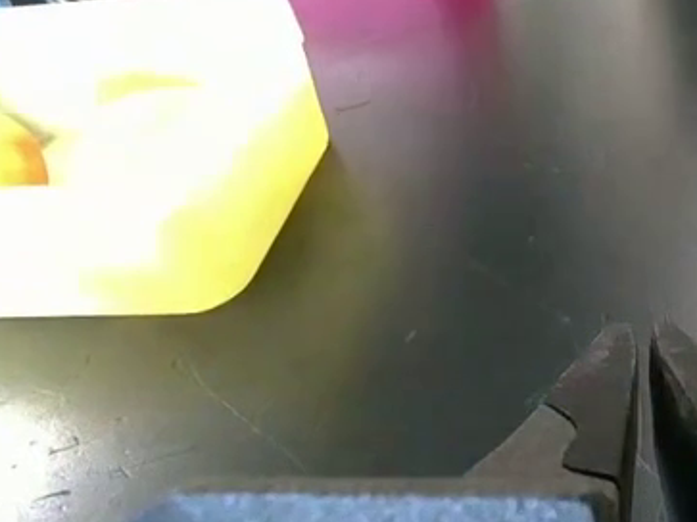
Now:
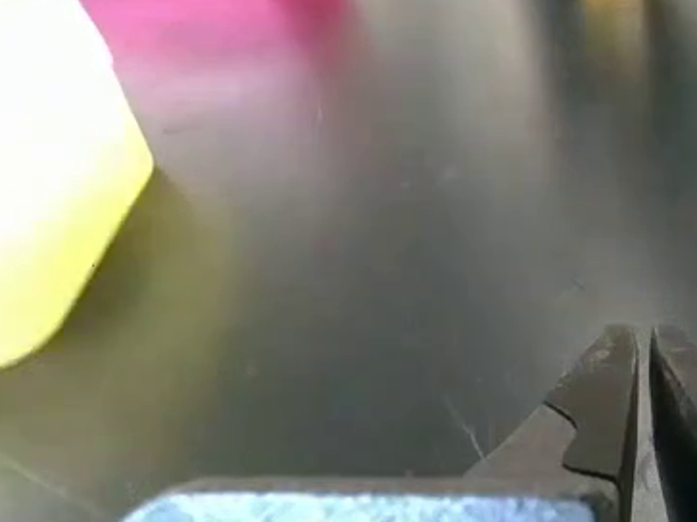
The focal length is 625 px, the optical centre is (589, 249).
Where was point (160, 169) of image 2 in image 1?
[333, 145]
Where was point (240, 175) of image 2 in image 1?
[401, 153]
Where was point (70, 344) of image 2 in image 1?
[259, 295]
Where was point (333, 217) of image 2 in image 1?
[485, 197]
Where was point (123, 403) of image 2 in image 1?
[301, 355]
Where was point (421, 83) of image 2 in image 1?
[569, 71]
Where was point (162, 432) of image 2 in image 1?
[333, 385]
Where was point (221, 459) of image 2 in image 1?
[384, 416]
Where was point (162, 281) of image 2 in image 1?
[333, 246]
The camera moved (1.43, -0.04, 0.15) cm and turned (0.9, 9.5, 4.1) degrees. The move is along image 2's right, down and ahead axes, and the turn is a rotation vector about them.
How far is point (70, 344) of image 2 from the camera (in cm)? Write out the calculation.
Match in image 1: (259, 295)
Lens distortion: too large to triangulate
Depth ≈ 19.2 cm
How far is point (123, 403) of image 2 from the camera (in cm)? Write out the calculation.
Match in image 1: (301, 355)
Lens distortion: too large to triangulate
Depth ≈ 17.6 cm
